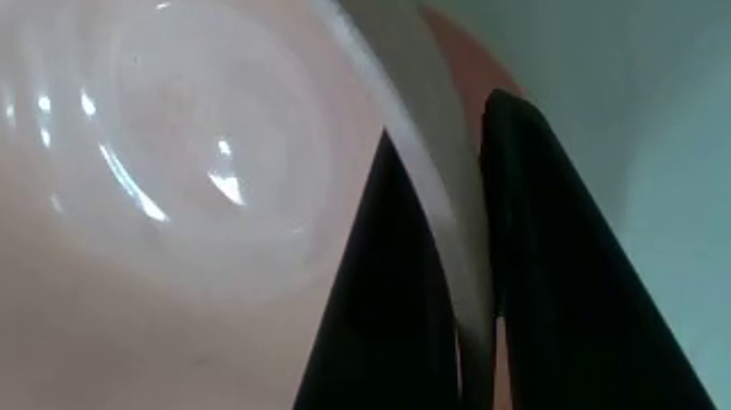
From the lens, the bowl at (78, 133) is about 16.3 cm away.
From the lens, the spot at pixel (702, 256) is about 16.0 cm away.
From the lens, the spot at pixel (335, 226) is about 15.5 cm away.
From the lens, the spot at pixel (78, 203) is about 17.0 cm away.
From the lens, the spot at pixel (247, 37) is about 14.2 cm away.
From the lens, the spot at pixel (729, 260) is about 15.8 cm away.
